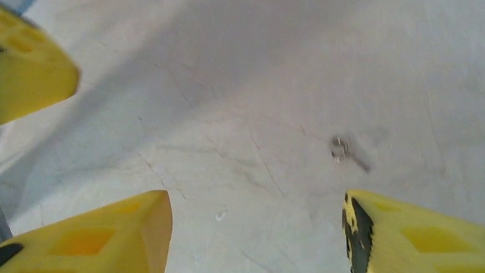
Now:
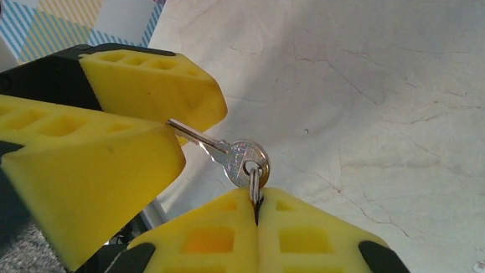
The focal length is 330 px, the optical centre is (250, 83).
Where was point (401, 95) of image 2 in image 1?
[208, 102]
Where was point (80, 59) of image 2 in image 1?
moved
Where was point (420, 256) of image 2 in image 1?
[188, 212]
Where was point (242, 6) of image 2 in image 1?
[119, 10]
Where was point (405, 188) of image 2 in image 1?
[192, 166]
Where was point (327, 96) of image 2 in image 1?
[161, 95]
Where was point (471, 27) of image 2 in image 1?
[257, 66]
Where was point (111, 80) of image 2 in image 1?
out of view
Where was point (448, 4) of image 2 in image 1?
[250, 49]
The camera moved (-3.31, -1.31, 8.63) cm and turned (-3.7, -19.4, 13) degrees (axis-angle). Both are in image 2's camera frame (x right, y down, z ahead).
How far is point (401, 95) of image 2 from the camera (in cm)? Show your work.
Match in image 1: (208, 102)
Lens distortion: small
Corrected for the turn = (208, 102) rotated by (3.7, 19.4, -13) degrees = (323, 77)
Shift in x = 323 - 401 = -78 px
Pixels from centre = 323 - 250 = 73 px
Depth = (focal length * move right - pixels from centre * move ahead) / shift = (330 * (-3.31) - 73 * 8.63) / (-78) = (-1092.3 - 629.99) / (-78) = -1722.29 / (-78) = 22.1 cm
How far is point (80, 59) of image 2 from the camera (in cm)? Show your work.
Match in image 1: it moved, so can't triangulate
Depth: about 13.6 cm
